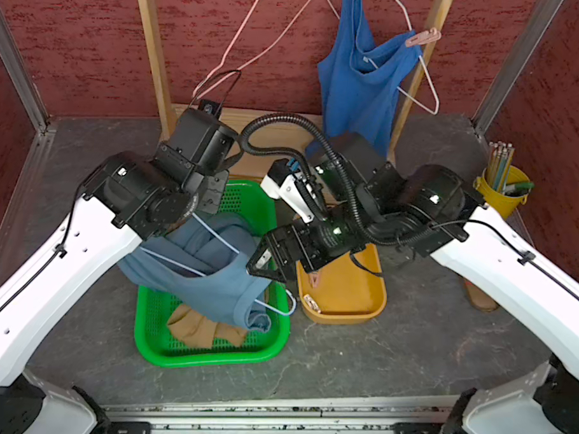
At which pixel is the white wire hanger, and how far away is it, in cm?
(435, 111), 74.4 cm
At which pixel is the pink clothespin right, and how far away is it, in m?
(429, 36), 0.729 m
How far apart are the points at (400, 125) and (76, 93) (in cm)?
80.8
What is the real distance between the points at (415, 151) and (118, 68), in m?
0.771
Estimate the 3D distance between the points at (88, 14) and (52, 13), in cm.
8.0
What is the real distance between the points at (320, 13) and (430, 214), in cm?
68.5
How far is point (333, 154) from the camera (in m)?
0.484
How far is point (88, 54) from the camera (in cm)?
110.7
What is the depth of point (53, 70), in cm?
114.1
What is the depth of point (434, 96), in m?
0.737
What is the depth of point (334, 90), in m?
0.978
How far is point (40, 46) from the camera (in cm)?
109.3
